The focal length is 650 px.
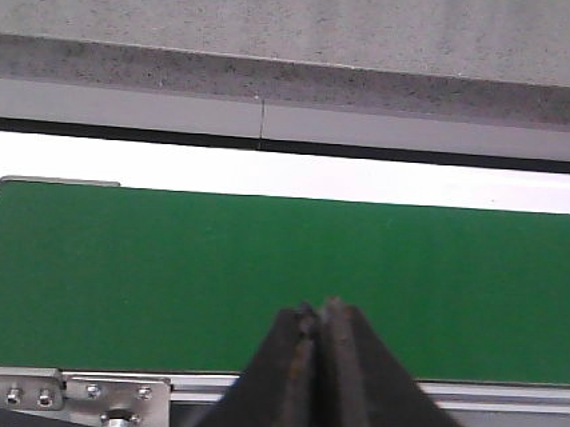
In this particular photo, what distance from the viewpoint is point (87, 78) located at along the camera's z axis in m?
0.571

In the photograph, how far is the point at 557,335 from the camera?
14.49 inches

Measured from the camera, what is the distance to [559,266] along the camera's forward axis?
41.5 centimetres

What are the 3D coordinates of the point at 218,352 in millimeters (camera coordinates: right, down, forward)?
(-34, 72, 342)

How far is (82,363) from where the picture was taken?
13.01 inches

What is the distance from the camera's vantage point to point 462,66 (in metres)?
0.579

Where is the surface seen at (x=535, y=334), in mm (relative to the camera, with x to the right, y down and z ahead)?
(142, 68, 368)

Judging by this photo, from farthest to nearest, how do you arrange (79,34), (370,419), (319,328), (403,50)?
(403,50)
(79,34)
(319,328)
(370,419)

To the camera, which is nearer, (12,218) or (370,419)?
(370,419)

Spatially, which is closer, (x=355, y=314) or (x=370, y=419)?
(x=370, y=419)

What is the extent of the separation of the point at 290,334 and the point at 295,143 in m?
0.527

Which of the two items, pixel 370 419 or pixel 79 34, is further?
pixel 79 34

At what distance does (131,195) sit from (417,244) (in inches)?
7.48

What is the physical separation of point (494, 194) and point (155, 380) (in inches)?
14.91

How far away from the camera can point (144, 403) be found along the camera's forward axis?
1.103ft

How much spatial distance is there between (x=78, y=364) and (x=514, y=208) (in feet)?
1.315

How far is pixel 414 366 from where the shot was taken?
0.345 m

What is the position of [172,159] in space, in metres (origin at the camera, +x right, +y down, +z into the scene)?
(-0.100, -0.049, 0.592)

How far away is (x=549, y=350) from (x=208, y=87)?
0.355 metres

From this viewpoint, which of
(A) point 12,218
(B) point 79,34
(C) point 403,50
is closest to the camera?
(A) point 12,218

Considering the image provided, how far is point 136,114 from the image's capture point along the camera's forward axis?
60.3 centimetres

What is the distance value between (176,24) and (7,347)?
0.351 metres

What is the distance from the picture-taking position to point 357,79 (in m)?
0.566
